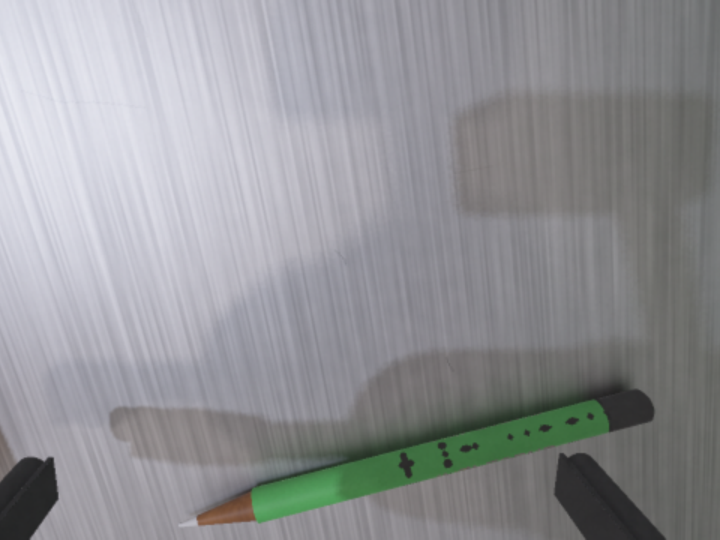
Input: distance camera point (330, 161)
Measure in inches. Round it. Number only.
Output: 5
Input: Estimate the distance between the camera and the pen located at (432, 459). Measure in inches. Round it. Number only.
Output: 5
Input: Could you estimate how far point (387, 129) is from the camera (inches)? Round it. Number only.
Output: 5
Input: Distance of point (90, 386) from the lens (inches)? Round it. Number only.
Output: 5
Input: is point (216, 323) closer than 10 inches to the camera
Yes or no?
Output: Yes.
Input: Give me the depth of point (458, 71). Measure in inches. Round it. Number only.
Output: 5
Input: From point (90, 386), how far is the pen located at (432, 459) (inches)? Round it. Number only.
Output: 4
